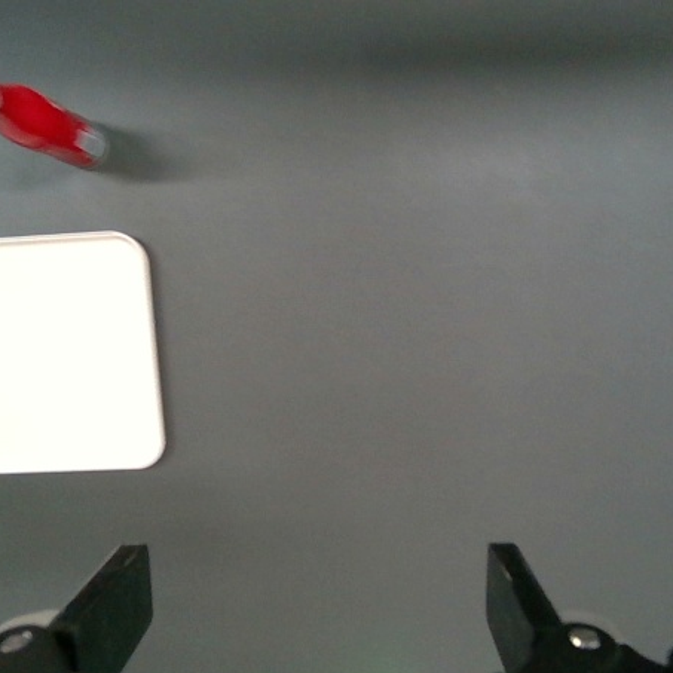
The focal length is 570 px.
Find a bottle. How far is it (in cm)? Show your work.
Position in the image: (23, 115)
Opposite edges: (11, 140), (36, 91)
Span in pixels = √((36 - 11)² + (140 - 91)²) = 55 px
True span ≈ 4.9 cm
Distance = focal length × true span / span in pixels = 570 × 4.9 / 55 = 50.8 cm
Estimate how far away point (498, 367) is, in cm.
63.1
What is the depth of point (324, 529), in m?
0.66
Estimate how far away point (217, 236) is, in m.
0.62
